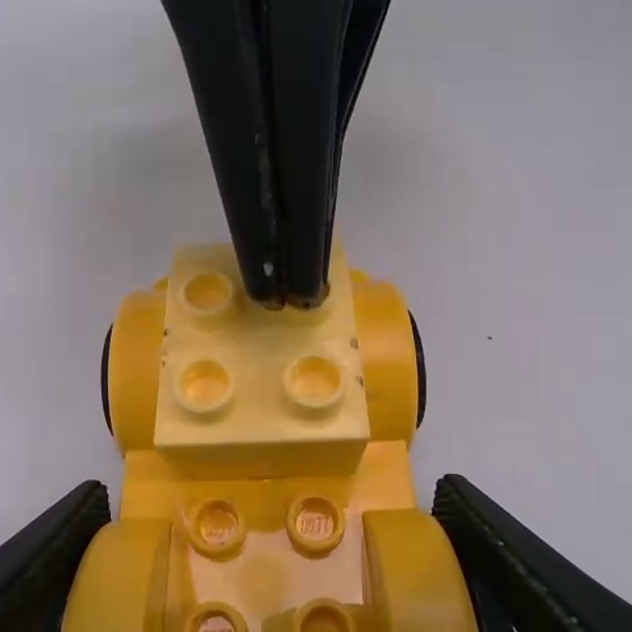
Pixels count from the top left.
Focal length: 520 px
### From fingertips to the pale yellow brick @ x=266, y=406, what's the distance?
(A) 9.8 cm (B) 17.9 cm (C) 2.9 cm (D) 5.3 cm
(C) 2.9 cm

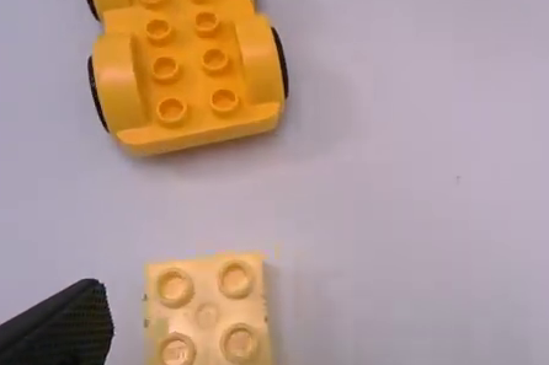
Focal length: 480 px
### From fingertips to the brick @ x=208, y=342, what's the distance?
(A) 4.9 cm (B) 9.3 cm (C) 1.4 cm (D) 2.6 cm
(A) 4.9 cm

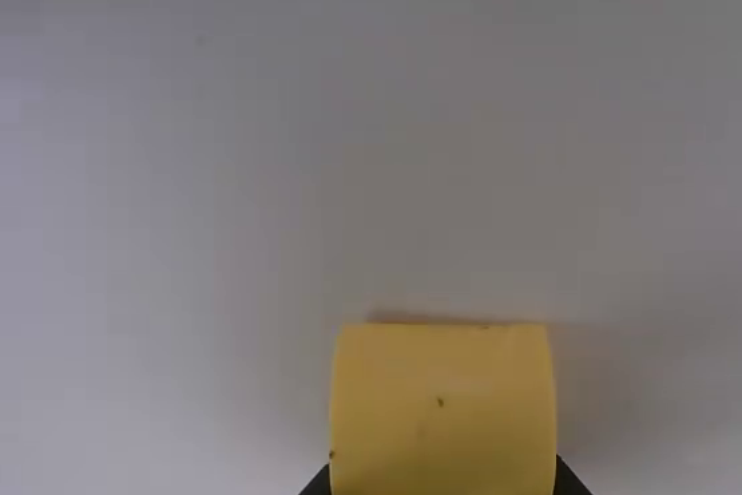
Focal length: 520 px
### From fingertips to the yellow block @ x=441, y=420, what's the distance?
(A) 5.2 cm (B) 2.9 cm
(B) 2.9 cm

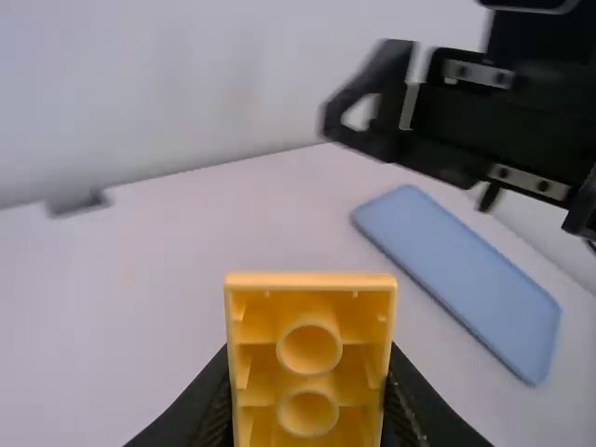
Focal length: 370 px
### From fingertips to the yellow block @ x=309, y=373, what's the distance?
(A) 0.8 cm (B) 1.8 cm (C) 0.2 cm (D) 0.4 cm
(B) 1.8 cm

